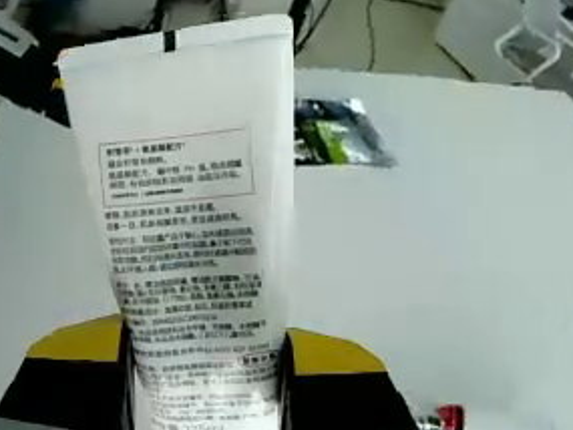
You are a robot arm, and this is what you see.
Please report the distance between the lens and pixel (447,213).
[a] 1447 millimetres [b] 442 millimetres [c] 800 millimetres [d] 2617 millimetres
[b] 442 millimetres
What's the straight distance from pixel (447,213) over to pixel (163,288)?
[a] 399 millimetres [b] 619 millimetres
[a] 399 millimetres
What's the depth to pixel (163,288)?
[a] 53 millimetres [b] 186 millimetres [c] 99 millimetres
[c] 99 millimetres
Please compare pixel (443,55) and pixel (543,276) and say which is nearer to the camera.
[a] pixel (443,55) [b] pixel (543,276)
[b] pixel (543,276)
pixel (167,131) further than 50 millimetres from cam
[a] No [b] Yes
[b] Yes
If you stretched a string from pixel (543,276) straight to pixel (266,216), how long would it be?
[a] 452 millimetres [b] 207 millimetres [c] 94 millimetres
[a] 452 millimetres
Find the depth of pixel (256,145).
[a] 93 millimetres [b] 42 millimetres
[a] 93 millimetres
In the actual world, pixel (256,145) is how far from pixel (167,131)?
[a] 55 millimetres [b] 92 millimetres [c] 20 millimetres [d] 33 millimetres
[c] 20 millimetres
